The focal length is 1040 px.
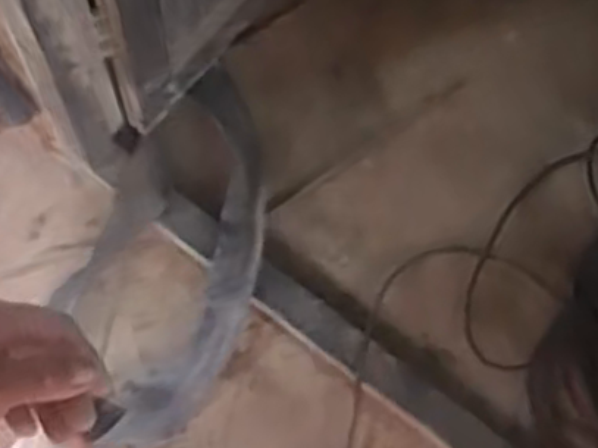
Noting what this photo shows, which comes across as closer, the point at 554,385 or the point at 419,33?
the point at 554,385

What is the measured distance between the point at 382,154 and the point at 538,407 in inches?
14.36

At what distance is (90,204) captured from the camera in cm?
131.4

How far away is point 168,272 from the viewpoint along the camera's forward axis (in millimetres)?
1296

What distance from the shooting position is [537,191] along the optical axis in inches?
53.16

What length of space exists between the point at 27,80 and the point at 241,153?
0.311 metres

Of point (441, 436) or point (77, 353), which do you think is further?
point (441, 436)

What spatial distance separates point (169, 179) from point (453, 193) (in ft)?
1.177

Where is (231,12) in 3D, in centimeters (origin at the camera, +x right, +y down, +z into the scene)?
(-8.5, -26.5, 130.6)

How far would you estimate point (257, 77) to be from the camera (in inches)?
53.86

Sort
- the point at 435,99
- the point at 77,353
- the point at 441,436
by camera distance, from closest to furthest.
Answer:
the point at 77,353, the point at 441,436, the point at 435,99

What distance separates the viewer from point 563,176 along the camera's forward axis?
1.360 m

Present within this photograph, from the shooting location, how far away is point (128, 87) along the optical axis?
1184 mm

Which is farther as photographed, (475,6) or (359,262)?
(475,6)

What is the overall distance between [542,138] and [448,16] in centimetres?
20.8

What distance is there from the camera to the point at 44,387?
21.25 inches

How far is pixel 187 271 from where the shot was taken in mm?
1296

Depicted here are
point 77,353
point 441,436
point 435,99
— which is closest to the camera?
point 77,353

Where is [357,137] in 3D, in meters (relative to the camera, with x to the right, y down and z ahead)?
(0.075, -0.111, 1.350)

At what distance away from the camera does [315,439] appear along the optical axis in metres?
1.256

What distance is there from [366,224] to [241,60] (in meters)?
0.271

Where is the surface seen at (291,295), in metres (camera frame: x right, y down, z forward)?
(-0.009, 0.087, 1.268)

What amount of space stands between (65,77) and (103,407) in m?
0.430
